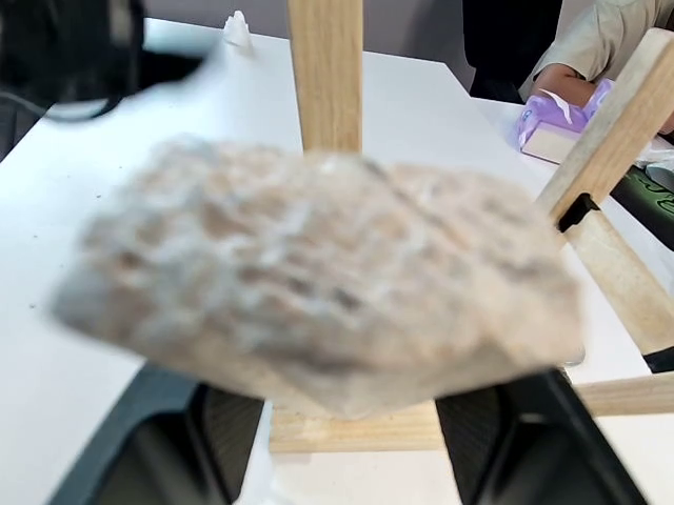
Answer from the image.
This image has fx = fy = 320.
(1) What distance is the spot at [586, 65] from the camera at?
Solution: 68.5 cm
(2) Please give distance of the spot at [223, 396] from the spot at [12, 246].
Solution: 33.7 cm
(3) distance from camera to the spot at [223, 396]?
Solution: 6.5 cm
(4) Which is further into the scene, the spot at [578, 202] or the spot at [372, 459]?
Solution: the spot at [372, 459]
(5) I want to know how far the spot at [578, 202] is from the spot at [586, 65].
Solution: 76.3 cm
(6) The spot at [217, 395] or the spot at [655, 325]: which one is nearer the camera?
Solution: the spot at [217, 395]
